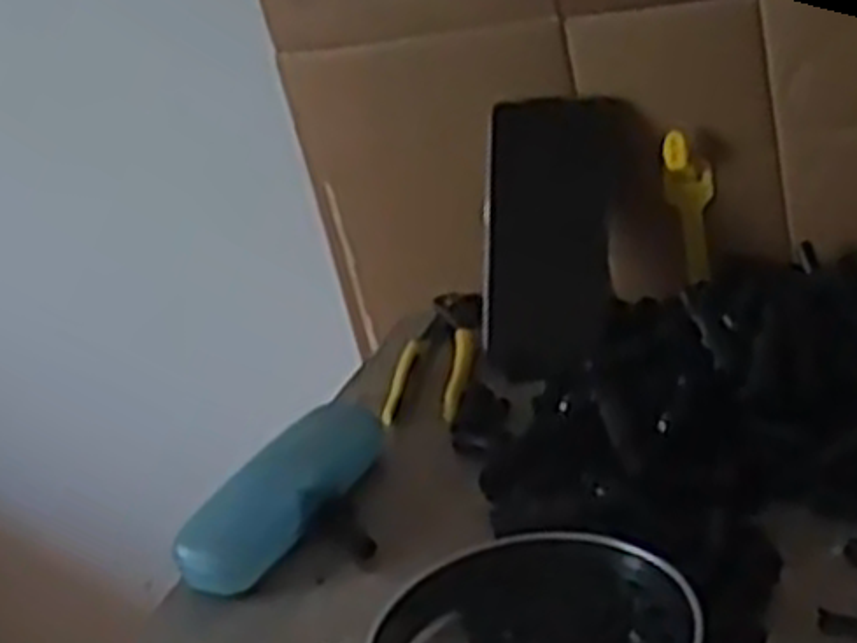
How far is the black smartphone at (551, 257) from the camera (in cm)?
83.5
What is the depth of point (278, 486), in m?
0.671
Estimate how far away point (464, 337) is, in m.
0.820
